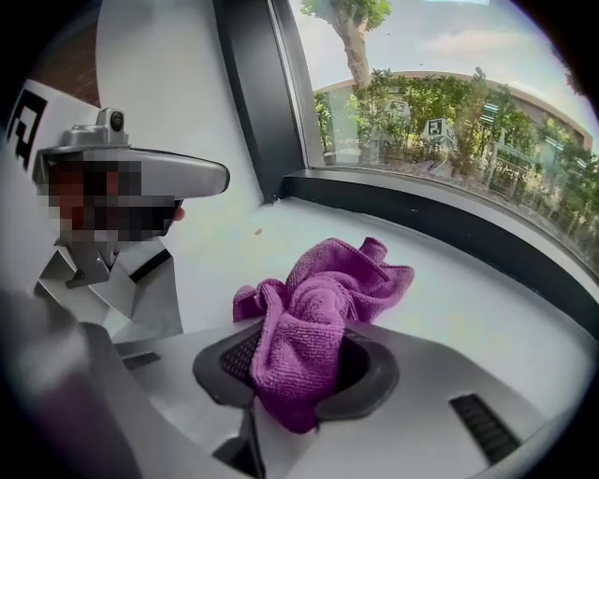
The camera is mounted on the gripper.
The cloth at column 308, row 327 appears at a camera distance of 7.3 centimeters.
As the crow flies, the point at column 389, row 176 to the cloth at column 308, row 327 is 25.6 centimeters.
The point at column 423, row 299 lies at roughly 10.1 centimeters from the camera.
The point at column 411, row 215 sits 15.7 centimeters from the camera.
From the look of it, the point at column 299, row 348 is 6.9 centimeters from the camera.
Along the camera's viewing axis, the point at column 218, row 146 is 22.4 centimeters out.
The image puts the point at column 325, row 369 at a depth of 6.3 centimeters.
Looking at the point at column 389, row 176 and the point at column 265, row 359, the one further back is the point at column 389, row 176.
